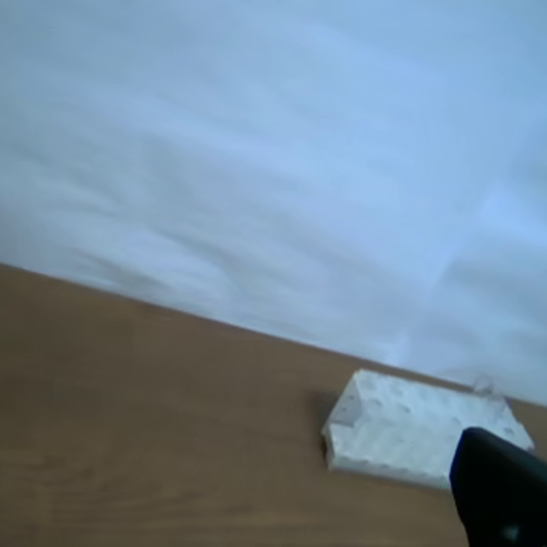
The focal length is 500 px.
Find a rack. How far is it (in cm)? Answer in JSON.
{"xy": [419, 431], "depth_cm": 48.1}
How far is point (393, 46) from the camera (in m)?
0.49
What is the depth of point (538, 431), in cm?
65.3
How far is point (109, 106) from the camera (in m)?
0.54
